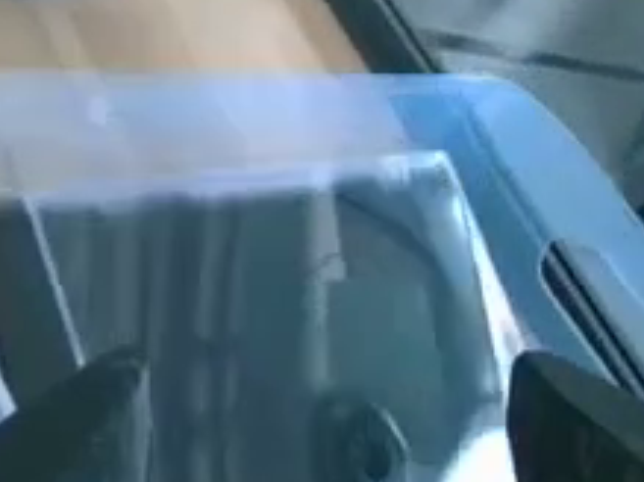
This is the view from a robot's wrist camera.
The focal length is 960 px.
Figure out whether pixel column 139, row 163 or pixel column 498, row 107 is nearer the camera. Answer: pixel column 139, row 163
Figure out whether the dark grey jewel case seen at column 277, row 383 or pixel column 127, row 457 is nearer the camera. Answer: pixel column 127, row 457
Figure out whether pixel column 186, row 274 or pixel column 571, row 377 is nearer the camera. Answer: pixel column 571, row 377
Figure out whether pixel column 569, row 271 or pixel column 274, row 242 is nearer the camera. Answer: pixel column 274, row 242
distance the dark grey jewel case seen at column 277, row 383 and pixel column 569, row 271 Answer: ~12.0cm
